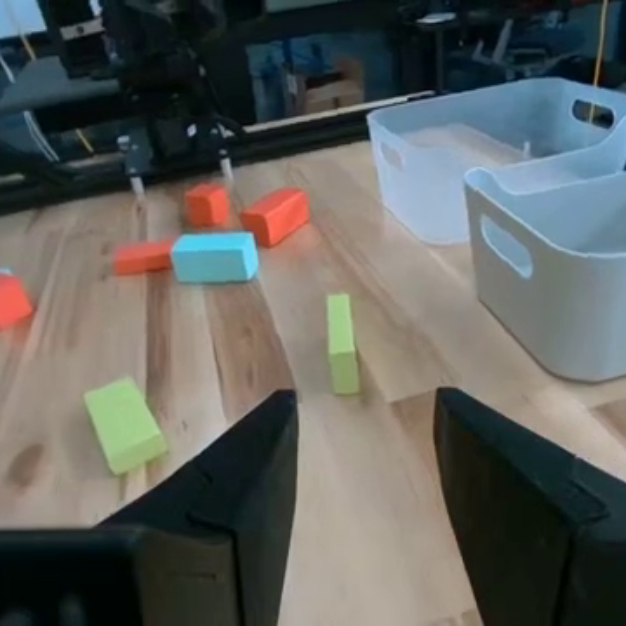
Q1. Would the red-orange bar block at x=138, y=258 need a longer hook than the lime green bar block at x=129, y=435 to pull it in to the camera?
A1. Yes

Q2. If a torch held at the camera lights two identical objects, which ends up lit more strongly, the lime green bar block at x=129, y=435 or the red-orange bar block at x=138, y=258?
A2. The lime green bar block

